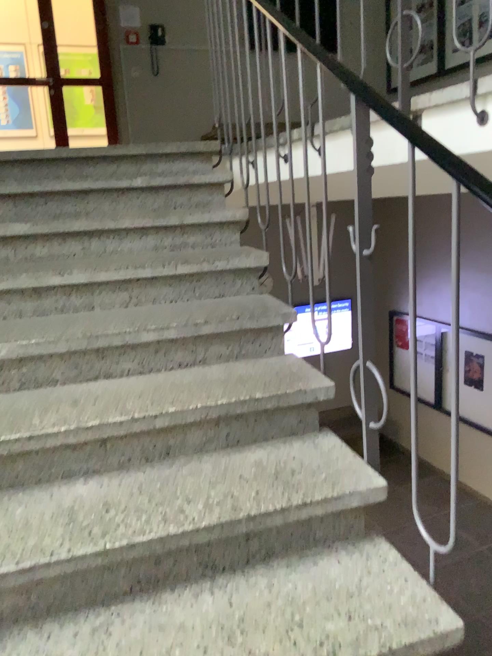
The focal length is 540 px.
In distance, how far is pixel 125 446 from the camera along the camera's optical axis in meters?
1.48

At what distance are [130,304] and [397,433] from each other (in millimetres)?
989

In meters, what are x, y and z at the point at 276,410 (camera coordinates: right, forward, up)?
(0.09, 1.57, -0.26)

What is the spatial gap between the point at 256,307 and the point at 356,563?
838 mm

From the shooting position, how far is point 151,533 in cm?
119

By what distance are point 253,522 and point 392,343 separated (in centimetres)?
53

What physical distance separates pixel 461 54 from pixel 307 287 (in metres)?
0.85

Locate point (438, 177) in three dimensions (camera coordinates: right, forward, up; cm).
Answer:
(42, 117, 31)

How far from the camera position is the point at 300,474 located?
138cm

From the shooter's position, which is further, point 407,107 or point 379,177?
point 407,107

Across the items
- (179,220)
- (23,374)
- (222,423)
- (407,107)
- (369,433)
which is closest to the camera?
(369,433)

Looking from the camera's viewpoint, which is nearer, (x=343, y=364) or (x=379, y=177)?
(x=379, y=177)

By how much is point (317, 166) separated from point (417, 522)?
1.74m

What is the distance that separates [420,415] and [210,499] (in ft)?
1.73

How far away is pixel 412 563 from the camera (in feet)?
4.11

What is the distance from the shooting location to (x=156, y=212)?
2371 mm

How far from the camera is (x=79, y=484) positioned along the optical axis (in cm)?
139

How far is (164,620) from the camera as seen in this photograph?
1.14m

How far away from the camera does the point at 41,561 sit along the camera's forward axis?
3.70ft

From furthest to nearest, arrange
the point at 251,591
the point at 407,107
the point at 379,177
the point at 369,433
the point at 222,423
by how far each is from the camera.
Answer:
1. the point at 407,107
2. the point at 222,423
3. the point at 369,433
4. the point at 379,177
5. the point at 251,591

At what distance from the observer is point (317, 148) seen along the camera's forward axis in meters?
2.27

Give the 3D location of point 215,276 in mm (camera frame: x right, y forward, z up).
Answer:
(-115, 2107, 171)

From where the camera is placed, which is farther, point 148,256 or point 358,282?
point 148,256
